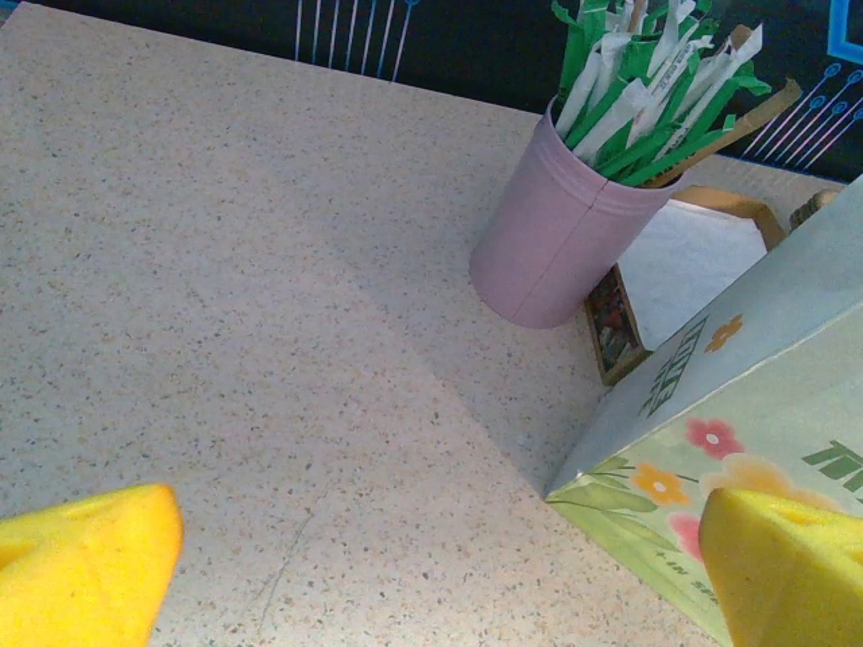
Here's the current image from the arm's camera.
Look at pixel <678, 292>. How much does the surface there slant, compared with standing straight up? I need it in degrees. 87°
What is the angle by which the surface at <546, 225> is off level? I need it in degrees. 89°
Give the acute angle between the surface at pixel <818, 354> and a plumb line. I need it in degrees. 2°
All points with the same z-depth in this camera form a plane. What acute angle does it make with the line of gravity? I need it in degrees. 53°
